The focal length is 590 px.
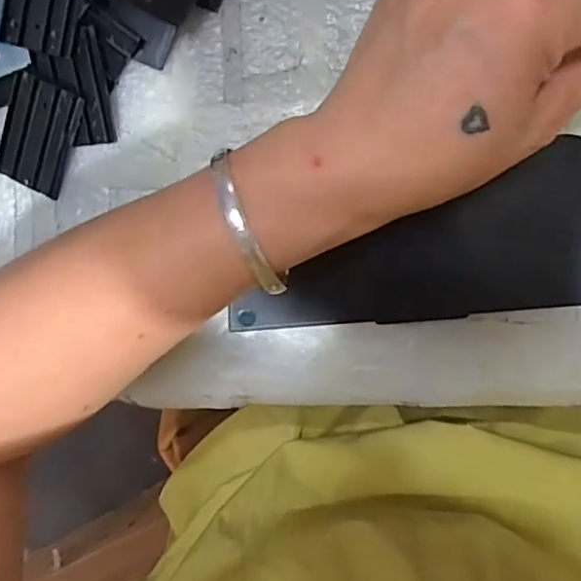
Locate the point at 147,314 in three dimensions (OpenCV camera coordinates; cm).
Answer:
(-4.9, 0.7, 20.4)

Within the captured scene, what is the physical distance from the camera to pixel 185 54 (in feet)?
0.90

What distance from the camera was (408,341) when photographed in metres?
0.28

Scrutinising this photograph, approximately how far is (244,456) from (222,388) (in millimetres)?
109

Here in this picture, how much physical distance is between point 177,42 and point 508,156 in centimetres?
17.0

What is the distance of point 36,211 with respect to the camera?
297 millimetres

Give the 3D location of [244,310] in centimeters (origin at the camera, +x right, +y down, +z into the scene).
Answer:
(-2.1, 0.7, 26.7)

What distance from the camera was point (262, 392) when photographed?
0.30m

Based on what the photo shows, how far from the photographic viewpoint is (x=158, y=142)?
0.919 feet

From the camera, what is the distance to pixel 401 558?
0.783 feet

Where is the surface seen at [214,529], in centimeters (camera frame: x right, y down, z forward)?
(-3.5, 10.6, 29.0)

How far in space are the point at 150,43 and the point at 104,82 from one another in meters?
0.03

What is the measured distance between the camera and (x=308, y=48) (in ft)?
0.87

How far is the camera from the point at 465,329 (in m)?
0.27

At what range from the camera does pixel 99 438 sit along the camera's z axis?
1.07 metres

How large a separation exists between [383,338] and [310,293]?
0.04 meters

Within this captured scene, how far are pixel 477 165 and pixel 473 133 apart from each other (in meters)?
0.01
